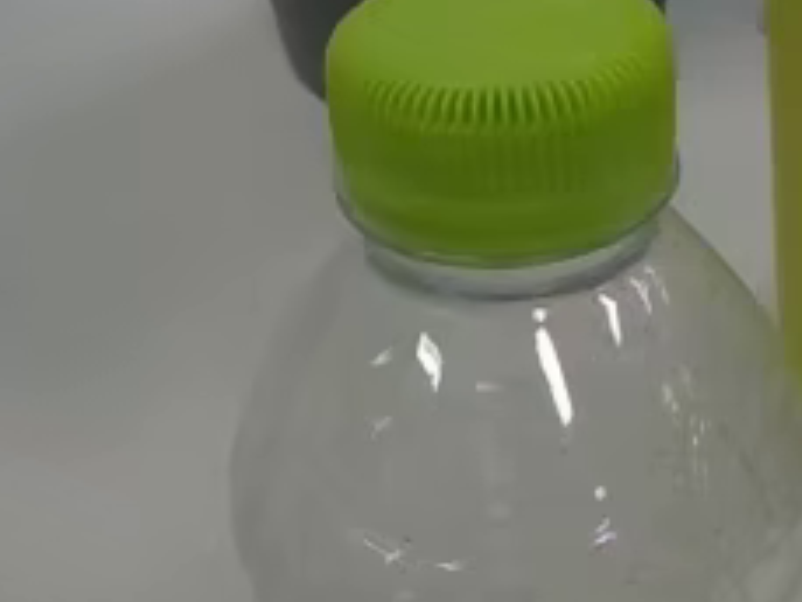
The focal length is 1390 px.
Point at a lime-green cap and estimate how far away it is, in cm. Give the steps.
Pixel: (488, 117)
Endpoints: (330, 115), (674, 115)
Apparent size = 674 - 330 = 344 px
True size: about 3.0 cm
Distance from the camera = focal length * true size / apparent size = 1390 * 3.0 / 344 = 12.1 cm
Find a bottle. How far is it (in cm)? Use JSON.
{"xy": [523, 530], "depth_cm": 12.9}
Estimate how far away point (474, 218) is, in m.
0.117
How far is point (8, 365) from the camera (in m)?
0.428
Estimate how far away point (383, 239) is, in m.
0.123
